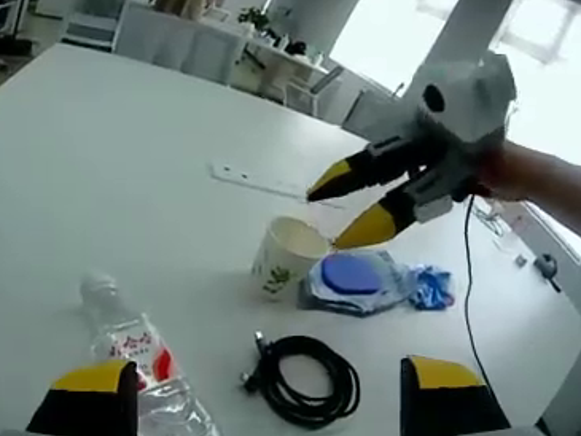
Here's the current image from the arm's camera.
If paper is unrolled rightward across the image from beyond both, which of the white power strip or the blue wet-wipe pack vanishes under it first?
A: the white power strip
B: the blue wet-wipe pack

A

If the column index for the blue wet-wipe pack were accidentally copied from the white power strip, would it be too large or too small, with columns numbered left to right?
A: too large
B: too small

B

Would it be incorrect to say the paper cup sits farther from the lens than the white power strip?
A: yes
B: no

A

If a gradient fades the image to black at its bottom edge, which of the white power strip or the paper cup would be dimmed more?
A: the white power strip
B: the paper cup

B

